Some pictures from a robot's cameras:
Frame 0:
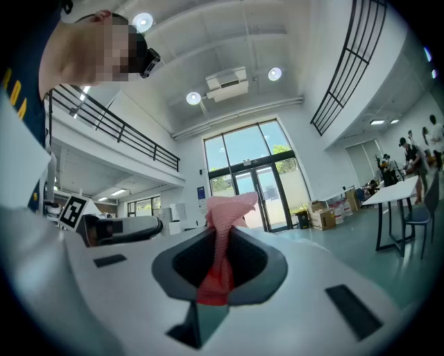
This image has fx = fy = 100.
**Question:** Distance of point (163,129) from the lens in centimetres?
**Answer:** 406 centimeters

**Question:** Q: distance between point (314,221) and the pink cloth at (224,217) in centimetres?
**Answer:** 378 centimeters

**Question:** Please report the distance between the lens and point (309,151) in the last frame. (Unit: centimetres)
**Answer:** 319 centimeters

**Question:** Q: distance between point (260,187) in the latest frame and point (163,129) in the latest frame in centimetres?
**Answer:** 472 centimeters

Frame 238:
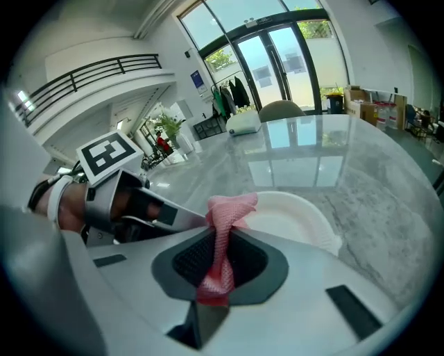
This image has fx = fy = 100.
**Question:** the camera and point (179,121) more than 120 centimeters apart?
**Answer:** No

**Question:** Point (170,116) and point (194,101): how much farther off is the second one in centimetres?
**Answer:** 232 centimeters

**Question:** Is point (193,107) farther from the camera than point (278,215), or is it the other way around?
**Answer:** Point (193,107)

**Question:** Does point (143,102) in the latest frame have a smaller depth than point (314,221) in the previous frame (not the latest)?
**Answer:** No

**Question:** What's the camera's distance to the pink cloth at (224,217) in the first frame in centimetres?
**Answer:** 10 centimeters

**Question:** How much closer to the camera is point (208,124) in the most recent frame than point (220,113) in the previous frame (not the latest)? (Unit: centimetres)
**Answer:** 115 centimeters

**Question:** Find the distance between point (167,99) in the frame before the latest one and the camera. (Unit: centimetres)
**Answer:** 321 centimeters

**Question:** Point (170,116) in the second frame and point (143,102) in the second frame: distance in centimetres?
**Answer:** 445 centimeters

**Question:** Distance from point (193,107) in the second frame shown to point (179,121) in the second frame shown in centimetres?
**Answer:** 316 centimeters

